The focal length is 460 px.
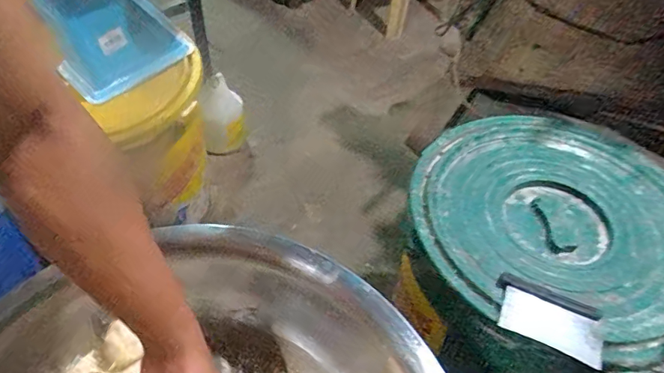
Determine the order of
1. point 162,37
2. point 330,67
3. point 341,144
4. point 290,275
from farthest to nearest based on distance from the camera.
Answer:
1. point 330,67
2. point 341,144
3. point 162,37
4. point 290,275

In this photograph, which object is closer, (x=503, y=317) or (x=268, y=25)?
(x=503, y=317)

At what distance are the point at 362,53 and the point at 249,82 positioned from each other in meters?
0.513

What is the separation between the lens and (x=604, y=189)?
80.5cm

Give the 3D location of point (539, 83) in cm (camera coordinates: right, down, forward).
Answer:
(49.3, -24.8, 119.7)

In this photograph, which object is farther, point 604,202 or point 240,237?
point 604,202

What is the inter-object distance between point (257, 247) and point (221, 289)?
0.082 m

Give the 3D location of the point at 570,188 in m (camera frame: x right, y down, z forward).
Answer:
(0.382, 0.004, 0.808)

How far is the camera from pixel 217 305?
22.58 inches

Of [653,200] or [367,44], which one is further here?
[367,44]

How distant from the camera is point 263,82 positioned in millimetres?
2095

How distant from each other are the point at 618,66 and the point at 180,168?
927 mm

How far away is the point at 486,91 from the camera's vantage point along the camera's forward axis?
1.350m

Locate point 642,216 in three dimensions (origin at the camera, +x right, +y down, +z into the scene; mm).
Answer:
(470, 47, 775)

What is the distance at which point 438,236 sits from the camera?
2.391 feet

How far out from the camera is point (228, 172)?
159.2 centimetres

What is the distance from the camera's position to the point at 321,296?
20.20 inches

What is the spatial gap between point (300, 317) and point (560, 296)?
371 mm

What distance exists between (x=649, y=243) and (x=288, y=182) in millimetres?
1090

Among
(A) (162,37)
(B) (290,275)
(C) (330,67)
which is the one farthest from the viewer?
(C) (330,67)

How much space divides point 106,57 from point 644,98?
1.063 meters

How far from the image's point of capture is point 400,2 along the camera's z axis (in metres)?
2.150

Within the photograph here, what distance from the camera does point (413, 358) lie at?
0.452 metres
